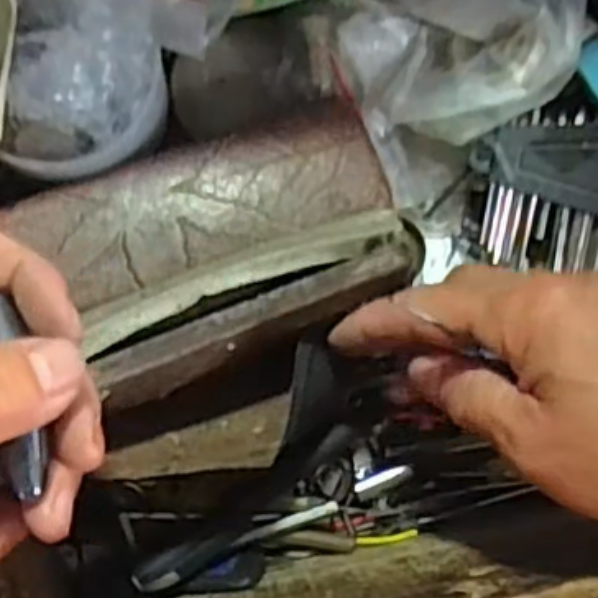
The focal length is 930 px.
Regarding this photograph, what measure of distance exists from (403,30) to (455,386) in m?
0.146

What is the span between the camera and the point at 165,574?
0.353 meters

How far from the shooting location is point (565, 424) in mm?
265

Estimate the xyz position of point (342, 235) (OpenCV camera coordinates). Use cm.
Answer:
(1.5, -2.1, 32.5)

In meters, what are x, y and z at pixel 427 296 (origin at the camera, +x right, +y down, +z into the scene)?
(0.042, 0.000, 0.309)

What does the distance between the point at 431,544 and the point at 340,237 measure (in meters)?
0.131

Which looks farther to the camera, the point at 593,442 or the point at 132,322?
the point at 132,322

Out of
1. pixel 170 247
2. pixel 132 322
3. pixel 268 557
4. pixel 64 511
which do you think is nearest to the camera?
pixel 64 511

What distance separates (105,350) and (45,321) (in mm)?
71

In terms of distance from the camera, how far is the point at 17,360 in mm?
221

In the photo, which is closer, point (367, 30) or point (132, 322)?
point (132, 322)

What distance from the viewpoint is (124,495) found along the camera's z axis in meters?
0.374

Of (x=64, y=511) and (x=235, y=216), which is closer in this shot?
(x=64, y=511)

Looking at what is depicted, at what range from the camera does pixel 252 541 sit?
14.91 inches

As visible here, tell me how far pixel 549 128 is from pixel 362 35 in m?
0.081

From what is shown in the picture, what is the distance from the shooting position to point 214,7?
13.41 inches

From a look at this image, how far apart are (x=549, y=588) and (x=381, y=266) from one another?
0.396ft

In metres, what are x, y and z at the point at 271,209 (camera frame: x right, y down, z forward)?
(-0.010, -0.033, 0.351)

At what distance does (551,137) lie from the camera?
1.227 feet

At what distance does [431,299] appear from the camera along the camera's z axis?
30.7cm

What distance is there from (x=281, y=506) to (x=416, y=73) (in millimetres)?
180

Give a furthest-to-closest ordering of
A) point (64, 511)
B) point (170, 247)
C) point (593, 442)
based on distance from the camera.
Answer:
point (170, 247), point (593, 442), point (64, 511)

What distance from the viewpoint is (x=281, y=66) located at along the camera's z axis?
0.385m
